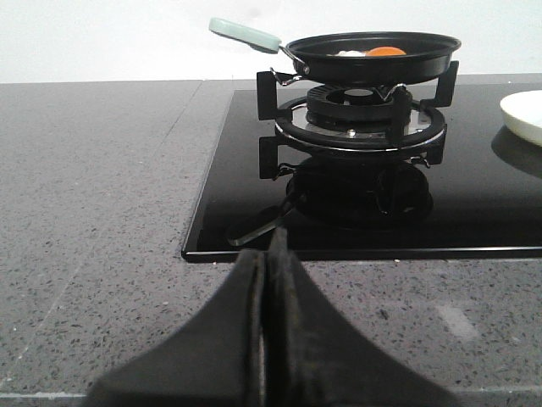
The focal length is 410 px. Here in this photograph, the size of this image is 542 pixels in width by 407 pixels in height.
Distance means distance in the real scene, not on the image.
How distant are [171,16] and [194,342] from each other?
67.9cm

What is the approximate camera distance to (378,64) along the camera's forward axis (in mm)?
341

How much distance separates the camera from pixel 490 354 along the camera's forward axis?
0.597 ft

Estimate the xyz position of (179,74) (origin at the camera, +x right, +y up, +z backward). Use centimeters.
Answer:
(-15.5, 18.6, -70.2)

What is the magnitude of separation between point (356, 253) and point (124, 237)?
148mm

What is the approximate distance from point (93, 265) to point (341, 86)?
0.806 ft

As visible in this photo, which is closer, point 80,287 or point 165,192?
point 80,287

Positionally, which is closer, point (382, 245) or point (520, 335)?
point (520, 335)

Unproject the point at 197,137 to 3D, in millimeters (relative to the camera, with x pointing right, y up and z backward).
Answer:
(-79, 50, -444)

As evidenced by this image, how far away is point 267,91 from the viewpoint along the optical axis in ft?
1.388

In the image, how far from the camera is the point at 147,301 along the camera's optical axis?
0.709 ft

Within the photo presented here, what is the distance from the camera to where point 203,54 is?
68.9cm

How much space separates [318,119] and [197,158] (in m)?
0.128

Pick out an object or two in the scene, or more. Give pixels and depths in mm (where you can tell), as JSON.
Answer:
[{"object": "black frying pan", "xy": [373, 54]}, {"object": "pale green handle", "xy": [244, 33], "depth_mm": 348}]

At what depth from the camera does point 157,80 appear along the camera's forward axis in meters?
0.706

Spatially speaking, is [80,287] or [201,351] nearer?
[201,351]

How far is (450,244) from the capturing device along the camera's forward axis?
0.251 meters

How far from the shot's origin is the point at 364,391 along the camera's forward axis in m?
0.052
